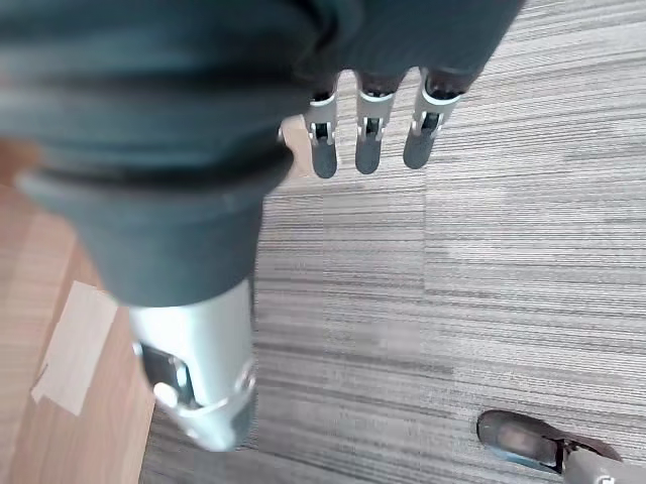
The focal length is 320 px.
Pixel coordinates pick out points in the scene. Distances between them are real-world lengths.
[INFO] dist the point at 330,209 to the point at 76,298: 53 cm.
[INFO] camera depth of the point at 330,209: 69 cm.
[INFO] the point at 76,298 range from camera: 61 cm.
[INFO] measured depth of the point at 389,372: 57 cm.
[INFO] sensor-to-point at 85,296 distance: 60 cm.
